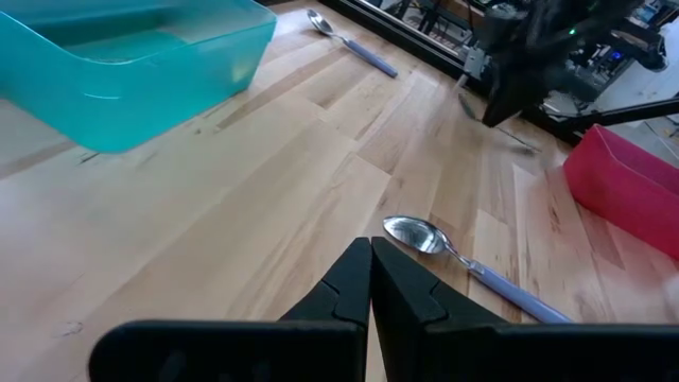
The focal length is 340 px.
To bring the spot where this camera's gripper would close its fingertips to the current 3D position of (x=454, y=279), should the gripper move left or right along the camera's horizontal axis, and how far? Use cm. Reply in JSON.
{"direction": "right", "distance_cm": 7.2}

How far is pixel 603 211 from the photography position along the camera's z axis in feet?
1.38

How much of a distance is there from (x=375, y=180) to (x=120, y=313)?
204 mm

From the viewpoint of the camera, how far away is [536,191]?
1.342ft

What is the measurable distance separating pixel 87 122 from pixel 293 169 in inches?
5.20

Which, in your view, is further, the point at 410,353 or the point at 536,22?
the point at 536,22

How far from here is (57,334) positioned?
0.456 ft

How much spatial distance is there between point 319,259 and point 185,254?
7.8 centimetres

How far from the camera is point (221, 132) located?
0.873ft

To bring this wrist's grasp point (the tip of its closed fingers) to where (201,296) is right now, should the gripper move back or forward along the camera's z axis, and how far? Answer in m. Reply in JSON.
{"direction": "forward", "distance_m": 0.062}

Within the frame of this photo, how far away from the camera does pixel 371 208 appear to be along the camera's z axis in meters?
0.27

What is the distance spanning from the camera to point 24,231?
16.1 centimetres

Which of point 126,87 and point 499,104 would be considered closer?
point 126,87

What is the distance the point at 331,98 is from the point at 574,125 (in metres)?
0.46

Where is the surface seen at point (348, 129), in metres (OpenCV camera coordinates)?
(0.007, -0.063, 0.341)

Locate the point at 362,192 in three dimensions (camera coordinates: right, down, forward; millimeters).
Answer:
(17, -1, 281)

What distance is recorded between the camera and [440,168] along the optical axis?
0.36m

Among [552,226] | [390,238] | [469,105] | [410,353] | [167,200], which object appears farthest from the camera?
[469,105]

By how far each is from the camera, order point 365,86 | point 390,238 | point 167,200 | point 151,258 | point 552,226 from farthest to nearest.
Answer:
1. point 365,86
2. point 552,226
3. point 390,238
4. point 167,200
5. point 151,258

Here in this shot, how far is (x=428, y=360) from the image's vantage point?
5.7 cm

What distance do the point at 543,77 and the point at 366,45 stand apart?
277mm

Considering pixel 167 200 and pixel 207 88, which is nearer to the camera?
pixel 167 200

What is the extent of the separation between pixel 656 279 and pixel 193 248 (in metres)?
0.46

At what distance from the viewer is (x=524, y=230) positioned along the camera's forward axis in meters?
0.34

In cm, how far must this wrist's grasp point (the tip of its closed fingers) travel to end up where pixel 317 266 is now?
10.9

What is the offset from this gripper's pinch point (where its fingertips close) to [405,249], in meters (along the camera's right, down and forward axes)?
(0.037, 0.022, 0.142)

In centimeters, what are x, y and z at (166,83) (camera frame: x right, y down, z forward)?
(-11.0, -6.9, 21.4)
